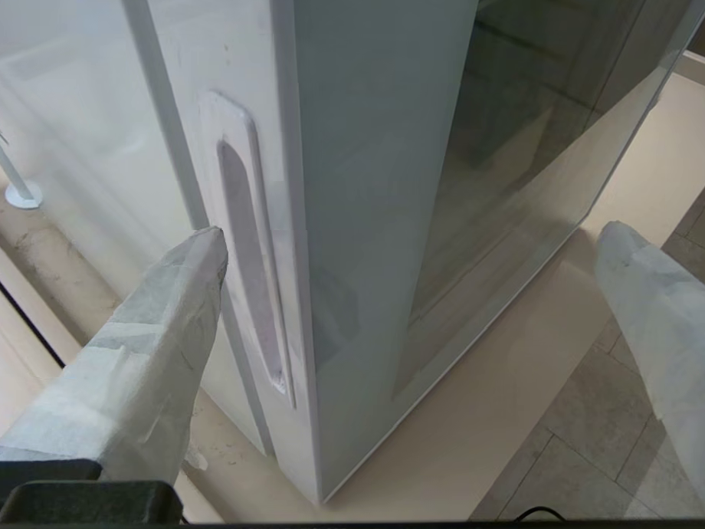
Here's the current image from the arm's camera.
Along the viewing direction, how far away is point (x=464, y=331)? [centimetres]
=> 36.0
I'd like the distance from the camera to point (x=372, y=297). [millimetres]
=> 181
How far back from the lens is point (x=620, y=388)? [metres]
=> 1.384
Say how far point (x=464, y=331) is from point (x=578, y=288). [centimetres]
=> 17.7
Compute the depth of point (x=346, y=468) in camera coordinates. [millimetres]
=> 313
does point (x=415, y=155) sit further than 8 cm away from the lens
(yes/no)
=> yes
